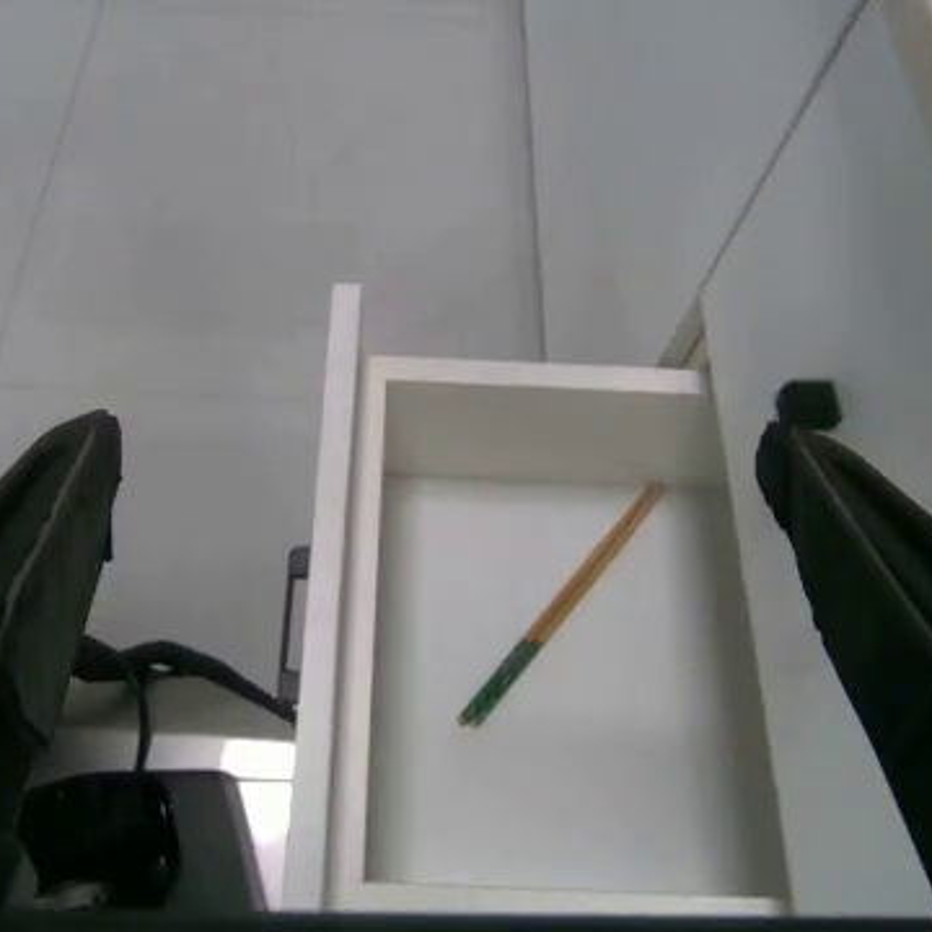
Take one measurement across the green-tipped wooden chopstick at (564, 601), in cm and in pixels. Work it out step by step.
Actual span ≈ 23.5 cm
Edge pixels: (463, 727), (661, 484)
Apparent span = √((661 − 463)² + (727 − 484)²) = 313 px
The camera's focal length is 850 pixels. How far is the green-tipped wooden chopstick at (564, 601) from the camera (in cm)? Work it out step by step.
Distance = focal length × actual span / apparent span = 850 × 23.5 / 313 = 63.8 cm
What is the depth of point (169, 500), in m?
1.090
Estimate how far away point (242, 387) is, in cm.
115.8
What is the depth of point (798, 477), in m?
0.114
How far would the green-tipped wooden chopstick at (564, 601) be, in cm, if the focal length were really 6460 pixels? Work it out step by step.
Distance = focal length × actual span / apparent span = 6460 × 23.5 / 313 = 485.0 cm
